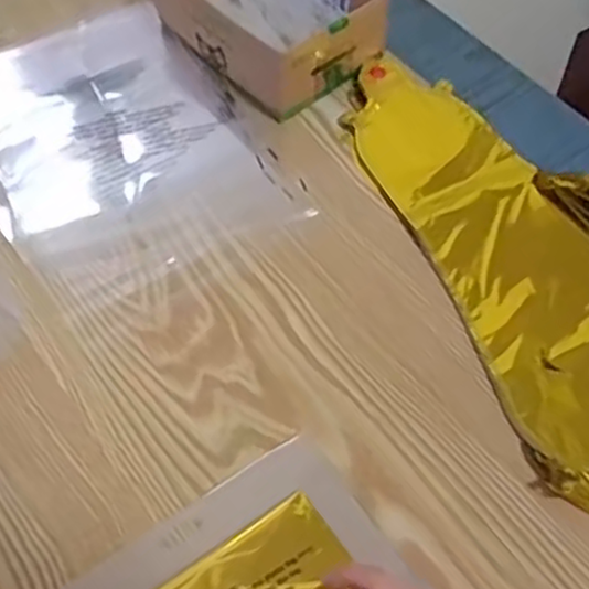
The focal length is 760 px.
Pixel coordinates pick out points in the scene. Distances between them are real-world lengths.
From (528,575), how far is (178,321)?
287 millimetres

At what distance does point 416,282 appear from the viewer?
563mm

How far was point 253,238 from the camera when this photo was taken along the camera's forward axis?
1.941 feet

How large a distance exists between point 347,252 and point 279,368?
0.11m

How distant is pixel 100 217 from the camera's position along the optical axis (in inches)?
23.70

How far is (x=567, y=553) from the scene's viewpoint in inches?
17.69

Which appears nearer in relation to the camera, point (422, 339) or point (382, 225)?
point (422, 339)

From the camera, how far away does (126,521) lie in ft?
1.53

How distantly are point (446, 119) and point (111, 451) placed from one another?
383 millimetres

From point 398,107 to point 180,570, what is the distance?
0.42 metres

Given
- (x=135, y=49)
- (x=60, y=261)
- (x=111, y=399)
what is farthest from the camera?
(x=135, y=49)

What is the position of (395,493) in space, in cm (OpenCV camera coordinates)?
(6.3, 12.5, 47.3)

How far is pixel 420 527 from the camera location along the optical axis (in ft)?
1.51

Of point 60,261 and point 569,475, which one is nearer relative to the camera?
point 569,475

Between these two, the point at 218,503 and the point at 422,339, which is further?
the point at 422,339

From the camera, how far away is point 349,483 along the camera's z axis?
477mm

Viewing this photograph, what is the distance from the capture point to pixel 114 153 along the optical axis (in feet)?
2.10

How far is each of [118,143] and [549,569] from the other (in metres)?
0.46

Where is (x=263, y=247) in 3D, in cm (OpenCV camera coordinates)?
(-2.4, -3.6, 58.7)

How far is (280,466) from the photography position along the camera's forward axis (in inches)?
19.04

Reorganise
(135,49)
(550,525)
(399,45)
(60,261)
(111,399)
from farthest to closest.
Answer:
1. (399,45)
2. (135,49)
3. (60,261)
4. (111,399)
5. (550,525)

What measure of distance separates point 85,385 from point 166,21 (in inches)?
14.87

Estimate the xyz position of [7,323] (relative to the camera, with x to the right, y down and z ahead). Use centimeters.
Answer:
(-20.0, 2.1, 54.2)
